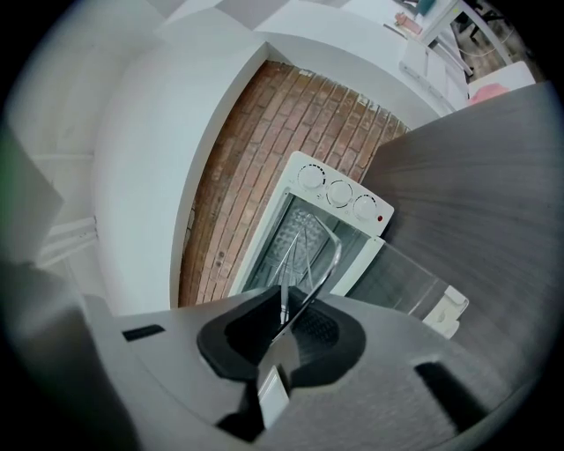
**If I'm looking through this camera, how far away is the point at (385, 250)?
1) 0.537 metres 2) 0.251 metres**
2

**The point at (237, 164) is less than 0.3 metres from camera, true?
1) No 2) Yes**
1

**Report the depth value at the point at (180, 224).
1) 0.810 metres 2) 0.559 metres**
2

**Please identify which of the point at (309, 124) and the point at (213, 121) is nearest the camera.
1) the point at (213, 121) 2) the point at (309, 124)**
1

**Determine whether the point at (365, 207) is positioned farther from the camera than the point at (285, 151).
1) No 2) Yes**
1

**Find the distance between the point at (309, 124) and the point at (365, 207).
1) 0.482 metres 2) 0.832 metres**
1

